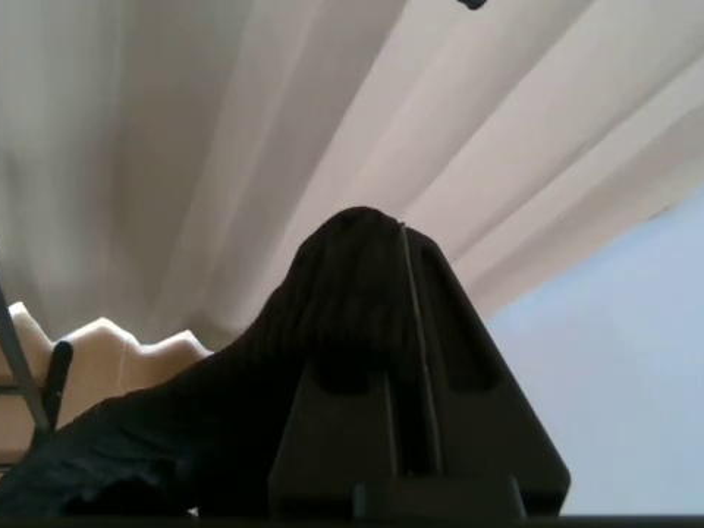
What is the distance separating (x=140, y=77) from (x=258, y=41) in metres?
0.16

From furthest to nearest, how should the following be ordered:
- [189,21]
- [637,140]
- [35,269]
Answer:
[35,269]
[637,140]
[189,21]

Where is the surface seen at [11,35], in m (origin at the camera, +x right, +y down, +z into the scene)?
(-0.366, -0.245, 0.495)

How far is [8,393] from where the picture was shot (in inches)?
40.43

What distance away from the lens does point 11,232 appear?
823 mm

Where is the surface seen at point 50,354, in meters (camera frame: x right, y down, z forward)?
(-0.701, 0.209, 1.077)

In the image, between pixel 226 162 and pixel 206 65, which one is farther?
pixel 226 162

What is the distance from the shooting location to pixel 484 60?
0.56 m

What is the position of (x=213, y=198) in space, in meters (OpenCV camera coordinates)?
(-0.235, -0.109, 0.787)

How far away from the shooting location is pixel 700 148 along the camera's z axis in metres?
0.66

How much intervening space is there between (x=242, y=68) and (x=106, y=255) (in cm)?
55.6

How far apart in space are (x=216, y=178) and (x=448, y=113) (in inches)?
14.45

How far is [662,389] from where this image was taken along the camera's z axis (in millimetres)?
742

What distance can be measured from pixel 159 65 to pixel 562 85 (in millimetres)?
497

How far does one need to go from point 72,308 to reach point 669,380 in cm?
119.6

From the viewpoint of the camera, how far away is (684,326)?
720 millimetres

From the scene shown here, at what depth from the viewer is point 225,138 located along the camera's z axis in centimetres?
66.6

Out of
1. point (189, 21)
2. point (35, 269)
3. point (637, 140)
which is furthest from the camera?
point (35, 269)

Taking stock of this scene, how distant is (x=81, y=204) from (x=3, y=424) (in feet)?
1.89

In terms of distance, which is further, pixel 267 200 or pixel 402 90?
pixel 267 200

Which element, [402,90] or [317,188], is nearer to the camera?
[402,90]

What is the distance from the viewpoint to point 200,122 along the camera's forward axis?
0.64 metres

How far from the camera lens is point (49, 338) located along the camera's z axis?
3.595 feet
